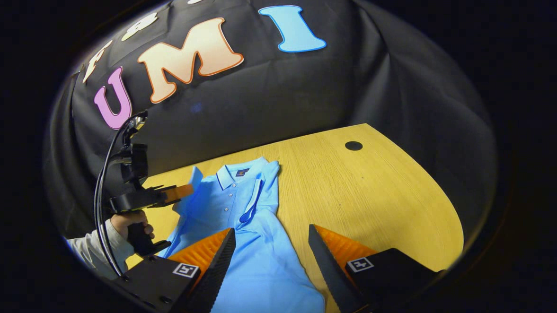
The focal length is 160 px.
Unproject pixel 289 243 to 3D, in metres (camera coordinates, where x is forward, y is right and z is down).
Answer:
(0.218, 0.022, 0.167)

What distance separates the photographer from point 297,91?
0.46 m

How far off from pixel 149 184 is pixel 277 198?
1.972ft

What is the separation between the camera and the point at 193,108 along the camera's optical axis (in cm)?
41.9

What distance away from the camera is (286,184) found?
358 mm

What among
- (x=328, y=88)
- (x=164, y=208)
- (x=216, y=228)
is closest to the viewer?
(x=216, y=228)

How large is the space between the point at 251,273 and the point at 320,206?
0.650 ft

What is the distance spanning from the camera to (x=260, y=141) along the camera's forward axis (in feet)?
1.78

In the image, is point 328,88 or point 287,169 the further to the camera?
point 328,88

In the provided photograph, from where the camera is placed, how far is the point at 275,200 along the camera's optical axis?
12.21 inches

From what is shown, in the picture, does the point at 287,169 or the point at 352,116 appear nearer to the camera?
the point at 287,169

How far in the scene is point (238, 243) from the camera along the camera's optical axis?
0.23m

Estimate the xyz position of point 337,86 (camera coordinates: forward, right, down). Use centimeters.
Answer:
(46.1, 21.5, -28.9)

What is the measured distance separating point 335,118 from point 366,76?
263 mm

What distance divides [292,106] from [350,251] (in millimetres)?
485

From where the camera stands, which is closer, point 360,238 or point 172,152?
point 360,238

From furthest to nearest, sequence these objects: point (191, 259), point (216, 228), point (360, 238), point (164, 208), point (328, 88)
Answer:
point (328, 88)
point (164, 208)
point (216, 228)
point (360, 238)
point (191, 259)

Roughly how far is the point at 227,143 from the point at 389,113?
73.0 centimetres

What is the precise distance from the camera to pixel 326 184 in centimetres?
32.9

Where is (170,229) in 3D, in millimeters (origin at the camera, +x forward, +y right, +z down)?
(272, -280, 212)

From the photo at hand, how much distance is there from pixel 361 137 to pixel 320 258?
483 mm

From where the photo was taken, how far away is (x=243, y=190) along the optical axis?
34.9cm

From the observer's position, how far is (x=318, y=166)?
388 millimetres
